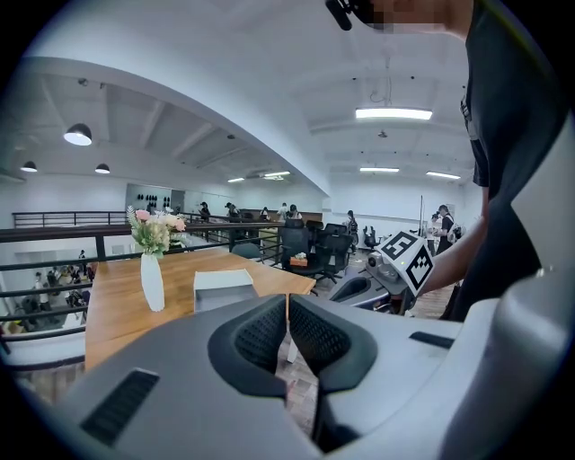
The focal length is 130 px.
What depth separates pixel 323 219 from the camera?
603.1cm

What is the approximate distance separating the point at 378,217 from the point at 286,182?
14.425ft

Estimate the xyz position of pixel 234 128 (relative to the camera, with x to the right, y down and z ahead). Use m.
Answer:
(-0.711, -1.335, 1.497)

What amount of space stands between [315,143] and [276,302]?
4616 millimetres

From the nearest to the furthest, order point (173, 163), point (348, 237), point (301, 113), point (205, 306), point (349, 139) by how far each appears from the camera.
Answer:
point (205, 306) → point (348, 237) → point (301, 113) → point (349, 139) → point (173, 163)

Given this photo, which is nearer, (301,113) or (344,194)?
(301,113)

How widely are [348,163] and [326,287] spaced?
4648 mm

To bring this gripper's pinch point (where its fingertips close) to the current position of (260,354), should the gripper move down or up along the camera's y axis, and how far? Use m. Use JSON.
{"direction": "down", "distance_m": 0.031}

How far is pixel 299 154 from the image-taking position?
295.7 centimetres

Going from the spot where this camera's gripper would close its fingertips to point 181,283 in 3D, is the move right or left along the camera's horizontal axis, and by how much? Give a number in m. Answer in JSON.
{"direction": "left", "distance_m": 0.554}

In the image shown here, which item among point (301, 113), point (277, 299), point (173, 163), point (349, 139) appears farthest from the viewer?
point (173, 163)

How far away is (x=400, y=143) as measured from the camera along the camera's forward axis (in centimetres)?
278.5

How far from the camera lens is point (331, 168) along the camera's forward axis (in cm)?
541.0

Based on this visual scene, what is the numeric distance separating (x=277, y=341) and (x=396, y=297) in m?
0.203

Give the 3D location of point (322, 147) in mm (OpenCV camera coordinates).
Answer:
(1130, -2671, 3993)

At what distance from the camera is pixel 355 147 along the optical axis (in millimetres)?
3667

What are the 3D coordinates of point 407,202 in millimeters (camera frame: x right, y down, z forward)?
(4916, -1091, 4460)

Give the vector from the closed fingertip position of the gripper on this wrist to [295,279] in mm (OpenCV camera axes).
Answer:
(41, 276, 736)

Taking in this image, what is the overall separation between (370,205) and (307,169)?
3475mm

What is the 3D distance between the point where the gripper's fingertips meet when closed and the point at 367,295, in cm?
14.9

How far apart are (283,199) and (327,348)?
250.90 inches

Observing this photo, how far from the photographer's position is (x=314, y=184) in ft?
13.320

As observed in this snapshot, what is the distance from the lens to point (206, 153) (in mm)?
4286

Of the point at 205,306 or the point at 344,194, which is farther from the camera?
the point at 344,194

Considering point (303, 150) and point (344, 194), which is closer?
point (303, 150)

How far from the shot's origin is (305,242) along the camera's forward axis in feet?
7.783

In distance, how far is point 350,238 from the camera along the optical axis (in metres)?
1.940
